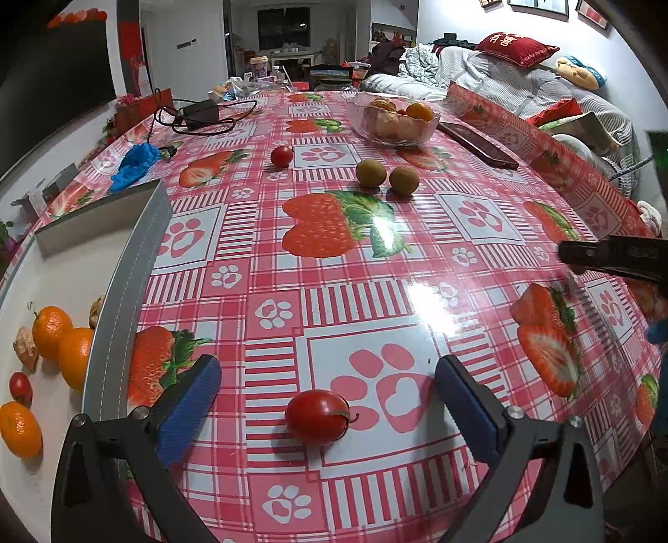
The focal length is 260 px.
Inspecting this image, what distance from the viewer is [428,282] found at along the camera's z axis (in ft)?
0.47

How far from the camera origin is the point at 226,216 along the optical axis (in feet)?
0.59

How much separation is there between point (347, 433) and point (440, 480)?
47 mm

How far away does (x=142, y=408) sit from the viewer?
61mm

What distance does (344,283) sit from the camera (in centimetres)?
14.3

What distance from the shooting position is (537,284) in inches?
5.68

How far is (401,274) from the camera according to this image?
0.484 feet

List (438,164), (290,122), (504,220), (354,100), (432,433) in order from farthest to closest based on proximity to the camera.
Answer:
1. (290,122)
2. (354,100)
3. (438,164)
4. (504,220)
5. (432,433)

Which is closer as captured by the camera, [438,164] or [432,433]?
[432,433]

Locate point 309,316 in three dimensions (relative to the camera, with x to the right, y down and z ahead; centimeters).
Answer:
(-0.9, 1.6, 13.0)

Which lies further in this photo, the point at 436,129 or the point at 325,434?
the point at 436,129

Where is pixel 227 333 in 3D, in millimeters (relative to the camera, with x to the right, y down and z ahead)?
(-51, 25, 122)

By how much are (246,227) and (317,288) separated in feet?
0.25

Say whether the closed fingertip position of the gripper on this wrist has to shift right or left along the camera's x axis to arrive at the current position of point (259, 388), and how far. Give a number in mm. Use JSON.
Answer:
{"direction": "left", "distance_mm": 30}

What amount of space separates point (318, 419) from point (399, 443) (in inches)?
1.60

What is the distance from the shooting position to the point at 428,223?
0.18 metres

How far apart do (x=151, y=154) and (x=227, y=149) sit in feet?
0.39

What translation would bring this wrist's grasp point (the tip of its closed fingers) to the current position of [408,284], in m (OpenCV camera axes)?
(0.047, -0.035, 0.013)

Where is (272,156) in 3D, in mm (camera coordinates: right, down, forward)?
(-53, -125, 223)

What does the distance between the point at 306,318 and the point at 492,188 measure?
254mm

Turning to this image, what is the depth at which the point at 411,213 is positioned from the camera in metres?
0.19

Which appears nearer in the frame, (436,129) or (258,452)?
(258,452)

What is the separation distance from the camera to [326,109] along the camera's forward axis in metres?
0.40

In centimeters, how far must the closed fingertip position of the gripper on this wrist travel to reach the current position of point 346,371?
2.1

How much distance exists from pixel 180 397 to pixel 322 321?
77 mm

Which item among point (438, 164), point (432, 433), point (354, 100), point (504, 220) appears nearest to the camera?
point (432, 433)

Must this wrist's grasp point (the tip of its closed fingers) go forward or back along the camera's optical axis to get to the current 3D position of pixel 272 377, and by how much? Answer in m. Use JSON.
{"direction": "back", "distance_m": 0.021}
